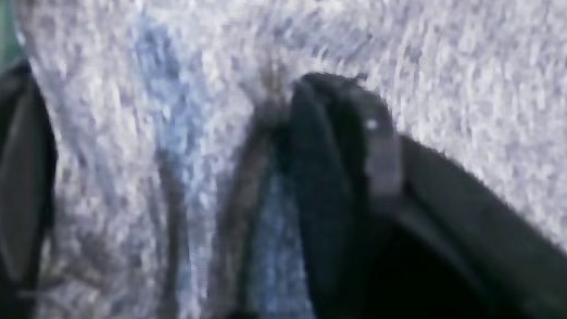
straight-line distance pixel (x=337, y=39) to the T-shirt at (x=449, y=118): 30 millimetres
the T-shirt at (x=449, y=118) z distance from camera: 132 millimetres
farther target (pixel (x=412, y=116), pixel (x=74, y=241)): pixel (x=412, y=116)
